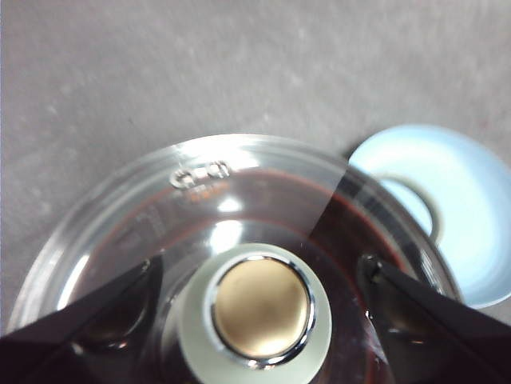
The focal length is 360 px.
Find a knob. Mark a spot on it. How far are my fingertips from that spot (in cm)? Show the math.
Where the fingertips would meet: pixel (261, 265), depth ≈ 13.3 cm
Knob: pixel (261, 308), depth ≈ 15.1 cm
Ahead = object depth - fingertip depth = 15.1 - 13.3 = 1.8 cm
Right of the fingertips ≈ 0.0 cm
Down from the fingertips ≈ 2.1 cm
Distance = √(ahead² + right² + down²) = √(1.8² + 0.0² + 2.1²) = 2.8 cm
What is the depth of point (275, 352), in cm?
14.4
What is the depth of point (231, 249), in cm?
17.3
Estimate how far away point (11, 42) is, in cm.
45.9
